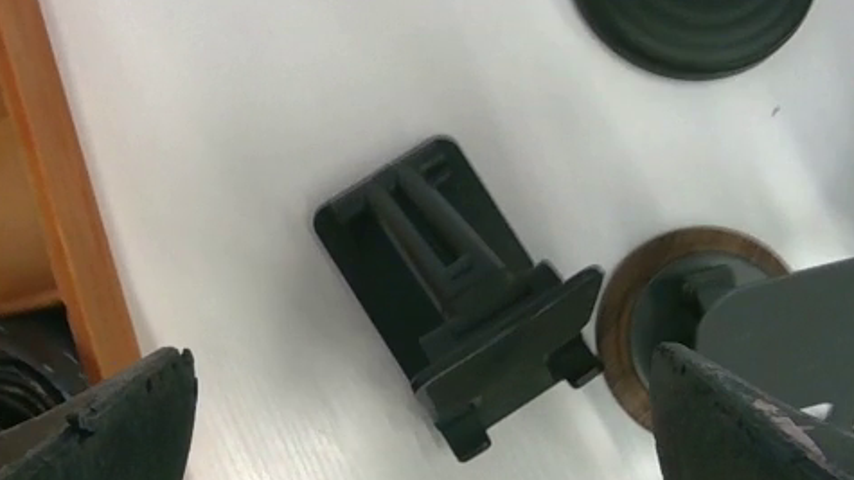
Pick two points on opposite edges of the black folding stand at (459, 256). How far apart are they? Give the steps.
Real span ≈ 11.0 cm
Endpoints: (398, 159), (543, 388)
Span in the image = √((543 - 398)² + (388 - 159)²) = 271 px
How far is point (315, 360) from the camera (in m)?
0.324
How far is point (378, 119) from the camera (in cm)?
33.1
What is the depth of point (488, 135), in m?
0.333
